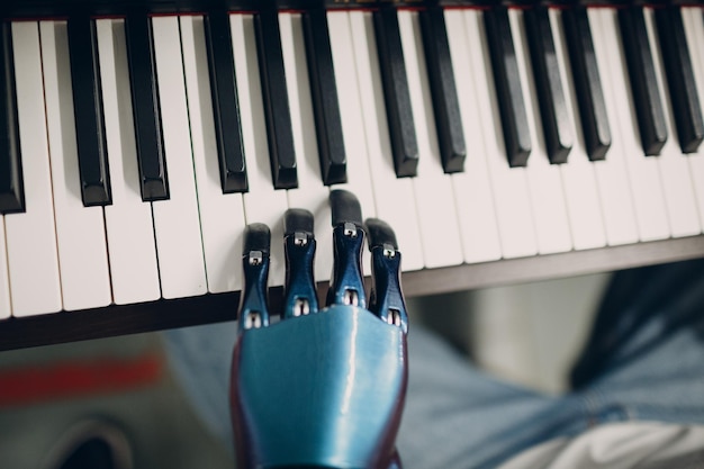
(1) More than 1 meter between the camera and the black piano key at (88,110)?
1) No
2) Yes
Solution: 1
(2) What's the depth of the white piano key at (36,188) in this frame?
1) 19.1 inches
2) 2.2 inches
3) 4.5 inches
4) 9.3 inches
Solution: 1
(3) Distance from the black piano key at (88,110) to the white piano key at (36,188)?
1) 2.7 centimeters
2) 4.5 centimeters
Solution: 2
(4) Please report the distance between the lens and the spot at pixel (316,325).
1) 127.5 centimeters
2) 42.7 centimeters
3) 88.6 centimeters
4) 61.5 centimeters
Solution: 2
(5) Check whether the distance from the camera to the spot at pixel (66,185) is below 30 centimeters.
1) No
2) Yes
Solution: 1
